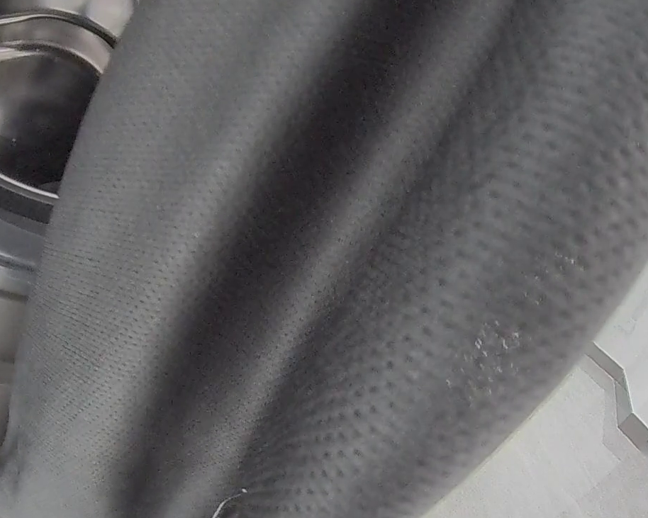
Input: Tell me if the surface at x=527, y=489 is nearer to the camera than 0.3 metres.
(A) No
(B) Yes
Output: (A)
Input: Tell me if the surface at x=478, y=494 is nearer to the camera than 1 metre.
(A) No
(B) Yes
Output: (B)
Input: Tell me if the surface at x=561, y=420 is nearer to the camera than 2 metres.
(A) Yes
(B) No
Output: (A)
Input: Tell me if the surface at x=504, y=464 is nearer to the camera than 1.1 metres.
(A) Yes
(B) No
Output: (A)
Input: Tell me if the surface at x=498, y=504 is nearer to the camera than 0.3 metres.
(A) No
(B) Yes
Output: (A)
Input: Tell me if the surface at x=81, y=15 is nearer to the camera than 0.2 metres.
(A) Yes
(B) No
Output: (B)
